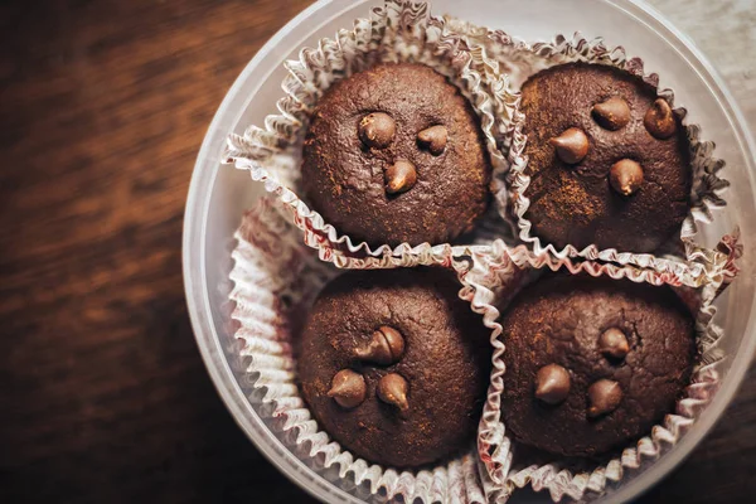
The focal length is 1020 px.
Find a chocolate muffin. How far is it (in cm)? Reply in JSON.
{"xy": [396, 364], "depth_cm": 23.5}
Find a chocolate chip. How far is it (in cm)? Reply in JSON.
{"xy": [383, 347], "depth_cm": 23.0}
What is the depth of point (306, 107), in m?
0.250
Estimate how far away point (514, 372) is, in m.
0.233
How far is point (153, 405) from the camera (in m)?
0.269
